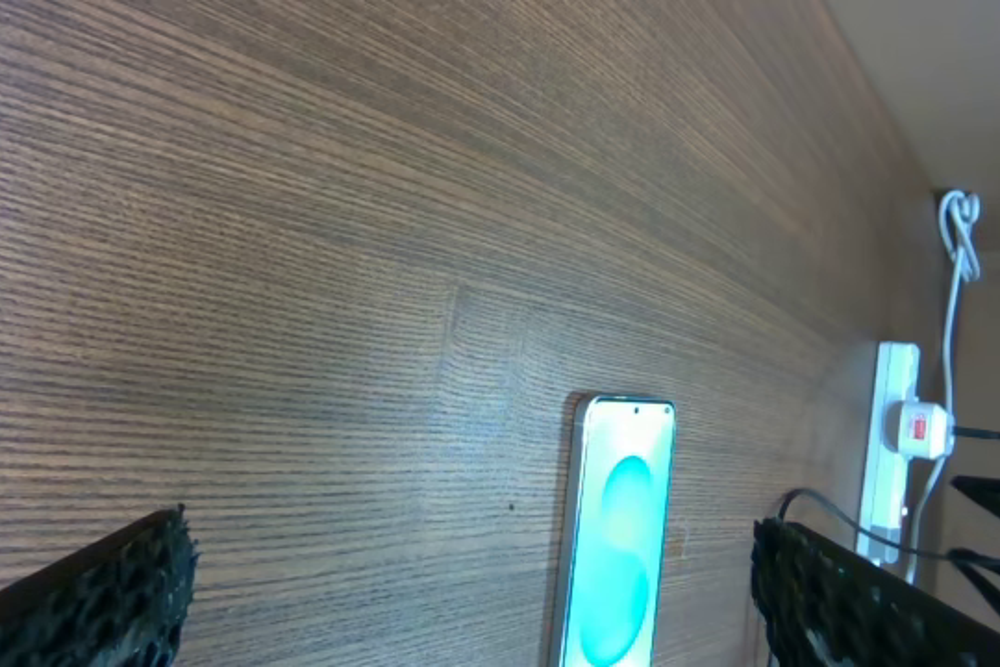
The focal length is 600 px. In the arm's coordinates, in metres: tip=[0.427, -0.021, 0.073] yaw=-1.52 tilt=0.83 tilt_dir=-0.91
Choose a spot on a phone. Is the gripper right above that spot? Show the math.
Phone: at (625, 425)
Going straight down, the gripper lands at: (260, 455)
Gap right in the image: about 0.160 m
Gap up in the image: about -0.007 m (measured parallel to the ground, though from here the point appears above the landing spot)
Image right, in the arm's axes = (cos(yaw), sin(yaw)) = (cos(-1.52), sin(-1.52)) = (0.051, -0.999)
Image up, in the arm's axes = (-sin(yaw), cos(yaw)) = (0.999, 0.051)
Move = gap right * image right + gap up * image up = 0.160 * (0.051, -0.999) + (-0.007) * (0.999, 0.051) = (0.001, -0.160) m
Target = tip + move = (0.427, -0.021) + (0.001, -0.160) = (0.428, -0.181) m
Length of the move = sqrt(0.001^2 + (-0.160)^2) = 0.160 m
Lined up (within 0.02 m)? 0.160 >= 0.02, so no
